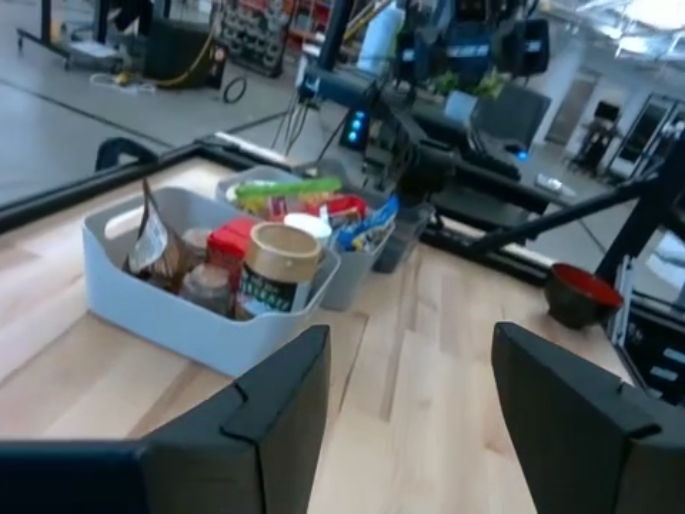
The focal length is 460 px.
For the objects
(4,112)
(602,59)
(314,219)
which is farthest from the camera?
(602,59)

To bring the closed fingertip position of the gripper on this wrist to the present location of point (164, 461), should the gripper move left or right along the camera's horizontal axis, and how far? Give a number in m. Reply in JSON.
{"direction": "left", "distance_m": 0.032}

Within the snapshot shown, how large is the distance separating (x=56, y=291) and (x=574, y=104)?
477.1 cm

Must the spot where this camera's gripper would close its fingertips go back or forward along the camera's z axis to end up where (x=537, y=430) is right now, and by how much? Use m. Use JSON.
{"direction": "back", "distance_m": 0.027}

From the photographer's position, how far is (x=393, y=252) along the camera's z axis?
24.93 inches

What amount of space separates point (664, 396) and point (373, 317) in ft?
2.045

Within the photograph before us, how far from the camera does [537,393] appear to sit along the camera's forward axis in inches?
3.19

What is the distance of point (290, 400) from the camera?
71mm

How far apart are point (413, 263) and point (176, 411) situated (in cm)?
43.4

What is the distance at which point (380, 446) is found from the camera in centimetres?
36.8

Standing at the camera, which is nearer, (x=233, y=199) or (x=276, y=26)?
(x=233, y=199)

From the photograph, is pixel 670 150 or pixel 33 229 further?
pixel 670 150

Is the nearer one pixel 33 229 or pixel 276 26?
pixel 33 229

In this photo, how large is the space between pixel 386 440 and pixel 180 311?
0.194 m

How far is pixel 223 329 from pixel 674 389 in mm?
817

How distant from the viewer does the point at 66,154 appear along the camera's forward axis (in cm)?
263.6

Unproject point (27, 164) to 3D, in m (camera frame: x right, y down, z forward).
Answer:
(-1.580, -0.463, 2.418)

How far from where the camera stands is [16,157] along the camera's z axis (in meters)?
2.451

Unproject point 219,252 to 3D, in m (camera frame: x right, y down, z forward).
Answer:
(-0.105, -0.004, 0.406)

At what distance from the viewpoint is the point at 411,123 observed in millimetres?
794

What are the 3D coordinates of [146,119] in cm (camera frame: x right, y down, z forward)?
(-143.3, -101.0, 348.3)

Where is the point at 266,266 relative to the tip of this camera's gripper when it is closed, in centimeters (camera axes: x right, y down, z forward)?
(-7.5, -1.3, 24.9)

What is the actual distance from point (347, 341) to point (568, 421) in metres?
0.412

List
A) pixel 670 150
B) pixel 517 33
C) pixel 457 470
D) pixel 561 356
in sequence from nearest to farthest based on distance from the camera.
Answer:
pixel 561 356
pixel 457 470
pixel 517 33
pixel 670 150

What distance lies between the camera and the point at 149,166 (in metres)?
0.666

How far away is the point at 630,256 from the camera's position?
2.369 feet

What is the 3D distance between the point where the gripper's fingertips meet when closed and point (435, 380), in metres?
0.379
